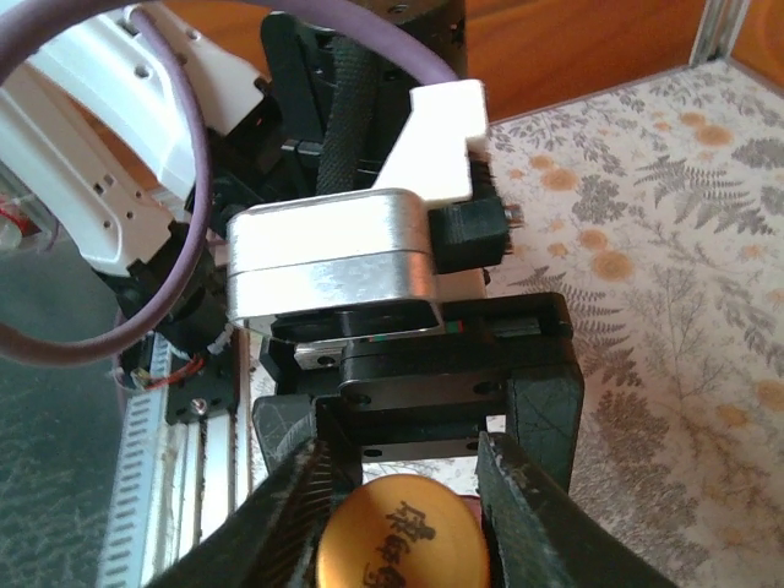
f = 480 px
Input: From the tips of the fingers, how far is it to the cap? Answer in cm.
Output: 2.0 cm
